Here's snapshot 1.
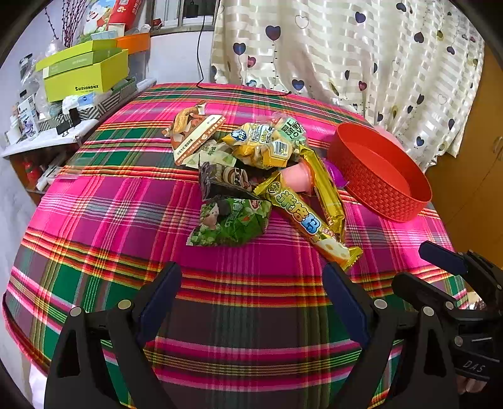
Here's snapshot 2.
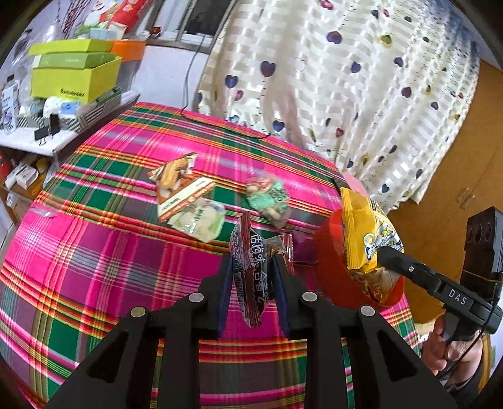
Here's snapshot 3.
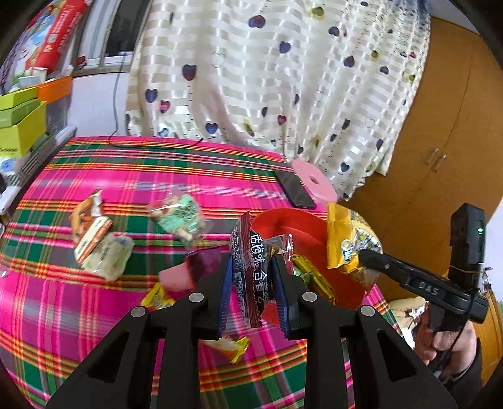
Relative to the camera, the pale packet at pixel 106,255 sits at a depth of 199 millimetres.
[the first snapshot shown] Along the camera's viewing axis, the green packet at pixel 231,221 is 168 millimetres out.
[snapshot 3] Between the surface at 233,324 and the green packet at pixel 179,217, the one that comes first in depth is the surface at 233,324.
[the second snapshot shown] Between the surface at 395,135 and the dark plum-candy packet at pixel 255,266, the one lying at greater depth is the surface at 395,135.
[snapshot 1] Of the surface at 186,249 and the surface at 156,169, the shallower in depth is the surface at 186,249.
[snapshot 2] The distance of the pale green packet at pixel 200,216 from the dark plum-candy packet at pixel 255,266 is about 163 millimetres.
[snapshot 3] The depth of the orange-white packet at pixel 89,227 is 191 millimetres.
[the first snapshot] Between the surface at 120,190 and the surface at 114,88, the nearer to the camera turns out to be the surface at 120,190.
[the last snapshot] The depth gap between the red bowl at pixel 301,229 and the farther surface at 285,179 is 160 millimetres.
